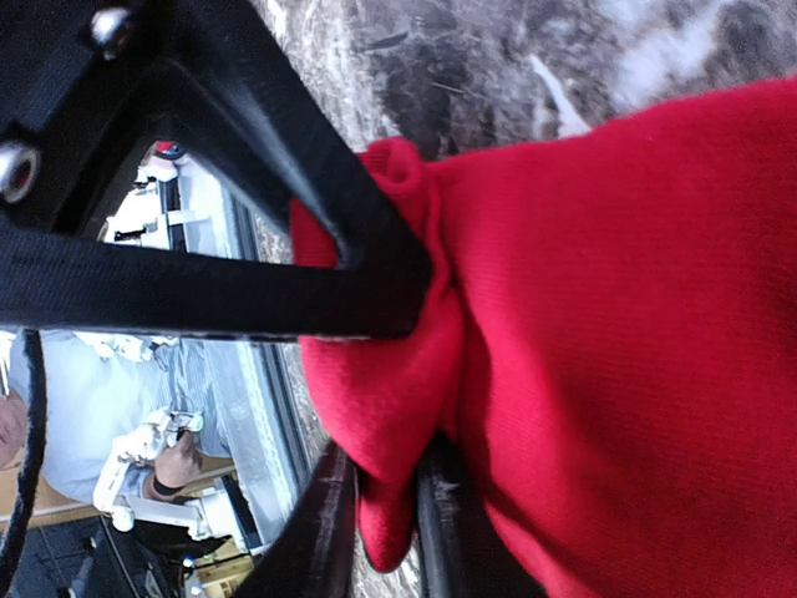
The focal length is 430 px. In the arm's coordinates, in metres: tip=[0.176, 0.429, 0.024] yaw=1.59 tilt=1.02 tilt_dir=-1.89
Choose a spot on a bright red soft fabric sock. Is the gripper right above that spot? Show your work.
Bright red soft fabric sock: pixel (623, 324)
Spot straight below the gripper: (391, 452)
Offset right in the picture ≈ 0.036 m
Offset up in the picture ≈ 0.037 m
Picture right, in the arm's axes = (cos(yaw), sin(yaw)) = (cos(1.59), sin(1.59)) = (-0.019, 1.000)
Picture up, in the arm's axes = (-sin(yaw), cos(yaw)) = (-1.000, -0.019)
Move = offset right × picture right + offset up × picture up = 0.036 × (-0.019, 1.000) + 0.037 × (-1.000, -0.019) = (-0.038, 0.035) m
Target = tip + move = (0.176, 0.429) + (-0.038, 0.035) = (0.138, 0.464) m
Distance to move = √((-0.038)² + 0.035²) = 0.052 m
Lined up (within 0.02 m)? 0.052 ≥ 0.02, so no
